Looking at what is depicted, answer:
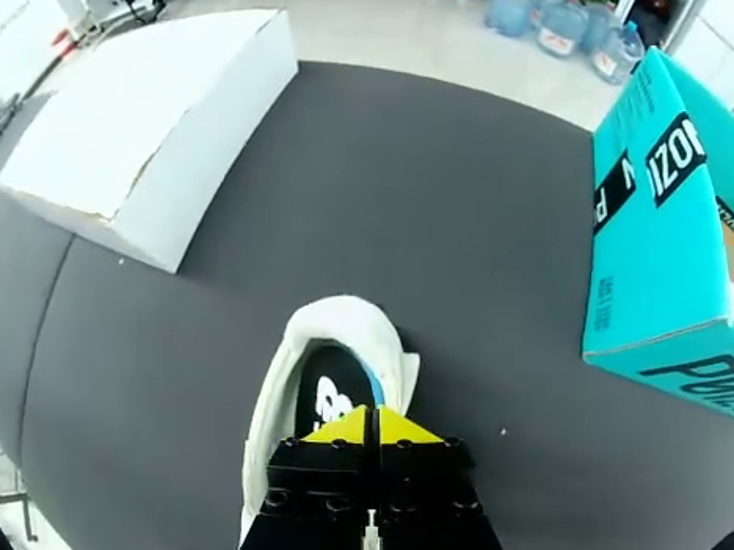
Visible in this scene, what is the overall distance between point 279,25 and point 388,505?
406 mm

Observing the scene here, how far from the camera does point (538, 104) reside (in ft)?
4.453

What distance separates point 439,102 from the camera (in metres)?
0.331

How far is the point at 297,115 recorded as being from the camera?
33.1 cm

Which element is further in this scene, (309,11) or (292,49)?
(309,11)

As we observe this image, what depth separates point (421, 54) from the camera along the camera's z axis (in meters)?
1.505

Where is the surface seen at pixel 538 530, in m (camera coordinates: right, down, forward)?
(0.142, 0.211, 0.186)

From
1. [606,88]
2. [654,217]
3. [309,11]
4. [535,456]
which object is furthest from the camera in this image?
[309,11]

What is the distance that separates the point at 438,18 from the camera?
1.660 m

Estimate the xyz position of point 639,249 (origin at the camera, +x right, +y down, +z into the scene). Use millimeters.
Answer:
(202, -22, 186)

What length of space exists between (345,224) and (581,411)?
0.260 meters

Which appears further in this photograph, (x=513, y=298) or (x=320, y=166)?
(x=320, y=166)

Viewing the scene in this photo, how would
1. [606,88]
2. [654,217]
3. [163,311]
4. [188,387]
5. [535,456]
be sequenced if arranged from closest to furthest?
[654,217] < [535,456] < [188,387] < [163,311] < [606,88]

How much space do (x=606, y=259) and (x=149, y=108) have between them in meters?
0.424

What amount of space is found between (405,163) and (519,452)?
0.273 meters

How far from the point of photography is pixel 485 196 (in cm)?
28.8

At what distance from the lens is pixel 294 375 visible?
0.524ft

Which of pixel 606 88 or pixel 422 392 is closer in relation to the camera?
pixel 422 392

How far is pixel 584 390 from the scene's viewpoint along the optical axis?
225 mm

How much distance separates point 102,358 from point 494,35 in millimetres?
2345

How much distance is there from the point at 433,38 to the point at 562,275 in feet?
6.305

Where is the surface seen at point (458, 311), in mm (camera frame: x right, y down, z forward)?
(72, 28, 253)

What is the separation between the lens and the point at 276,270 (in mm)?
270
